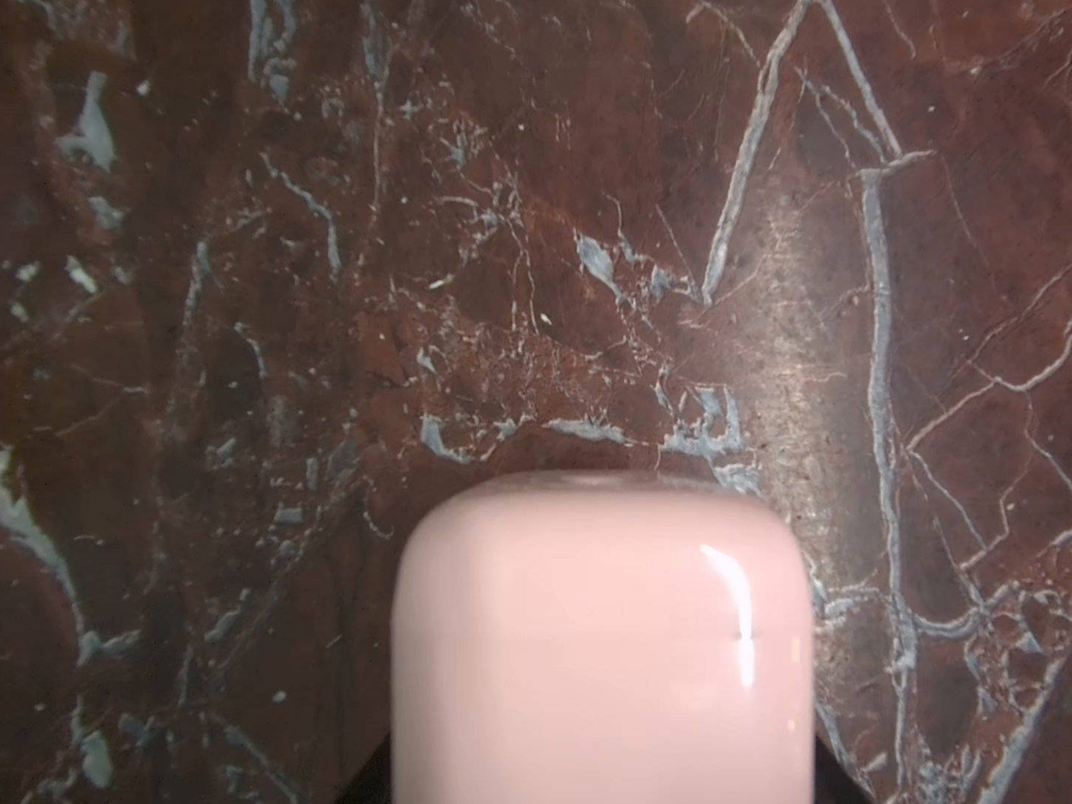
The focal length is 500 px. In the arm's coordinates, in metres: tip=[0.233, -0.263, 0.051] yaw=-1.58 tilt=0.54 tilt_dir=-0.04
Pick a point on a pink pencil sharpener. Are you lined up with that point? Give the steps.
Pink pencil sharpener: at (603, 670)
Going straight down, the gripper lands at: (598, 699)
Offset right in the image ≈ 0.000 m
Offset up in the image ≈ 0.020 m
Image right, in the arm's axes = (cos(yaw), sin(yaw)) = (cos(-1.58), sin(-1.58)) = (-0.009, -1.000)
Image up, in the arm's axes = (-sin(yaw), cos(yaw)) = (1.000, -0.009)
Move = offset right · image right + offset up · image up = 0.000 · (-0.009, -1.000) + 0.020 · (1.000, -0.009) = (0.020, 0.000) m
New position = tip + move = (0.233, -0.263) + (0.020, 0.000) = (0.253, -0.263) m
Length of the move = √(0.020² + 0.000²) = 0.02000 m
Lined up (within 0.02 m)? 0.02000 ≥ 0.02, so no
